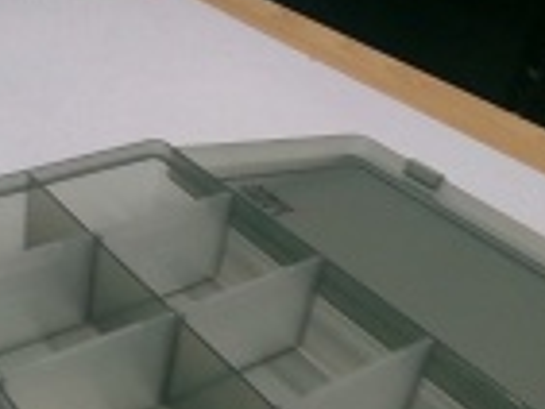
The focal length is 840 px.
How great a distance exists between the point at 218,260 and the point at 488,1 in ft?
4.908

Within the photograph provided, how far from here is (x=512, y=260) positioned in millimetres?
395

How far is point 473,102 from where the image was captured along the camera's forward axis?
609mm

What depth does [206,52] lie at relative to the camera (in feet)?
1.859

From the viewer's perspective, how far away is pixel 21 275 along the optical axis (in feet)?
0.899

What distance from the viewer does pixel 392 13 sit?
182.2 cm

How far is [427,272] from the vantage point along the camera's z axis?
0.377 metres

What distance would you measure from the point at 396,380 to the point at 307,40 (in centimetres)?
42.0

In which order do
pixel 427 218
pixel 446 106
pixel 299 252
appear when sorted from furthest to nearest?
pixel 446 106 > pixel 427 218 > pixel 299 252

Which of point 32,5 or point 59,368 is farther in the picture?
point 32,5

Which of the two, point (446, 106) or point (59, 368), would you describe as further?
point (446, 106)

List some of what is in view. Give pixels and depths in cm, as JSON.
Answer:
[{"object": "box", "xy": [202, 376], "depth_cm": 25.8}]

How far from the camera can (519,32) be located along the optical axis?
67.48 inches

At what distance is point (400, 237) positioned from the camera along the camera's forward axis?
395 mm

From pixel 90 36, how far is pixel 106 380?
358 mm

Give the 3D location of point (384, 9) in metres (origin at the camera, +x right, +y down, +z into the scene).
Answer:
(0.219, -0.402, 1.828)

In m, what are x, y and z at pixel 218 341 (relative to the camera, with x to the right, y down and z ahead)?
(-0.019, 0.046, 0.285)

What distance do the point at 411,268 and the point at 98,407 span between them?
166mm
